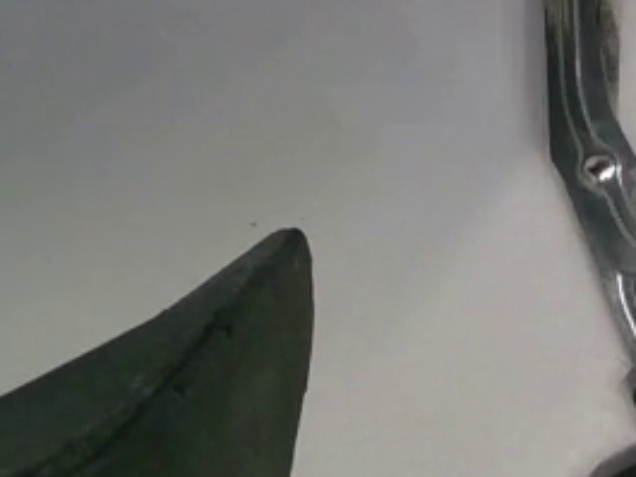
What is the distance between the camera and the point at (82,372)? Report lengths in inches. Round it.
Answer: Roughly 4 in.
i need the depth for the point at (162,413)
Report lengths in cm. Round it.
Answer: Roughly 9 cm.
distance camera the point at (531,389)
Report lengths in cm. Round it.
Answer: Roughly 20 cm.
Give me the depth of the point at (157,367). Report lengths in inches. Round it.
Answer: Roughly 4 in.
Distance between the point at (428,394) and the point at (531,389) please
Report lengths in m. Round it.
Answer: Roughly 0.02 m.
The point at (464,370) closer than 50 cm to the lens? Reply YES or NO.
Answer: YES.
